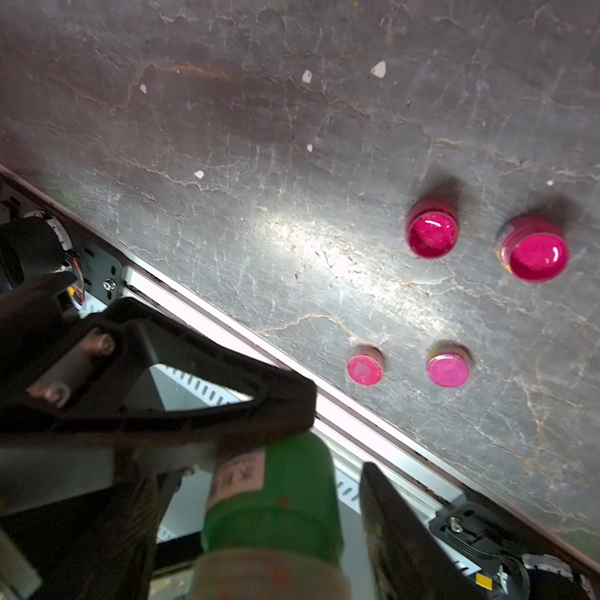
How big is the gap between the gripper tips and the jar @ column 274, row 498? Give it in cm. Answer: Approx. 2.5 cm.
Fingertips: closer than 2 cm to the lid @ column 269, row 577? Answer: No.
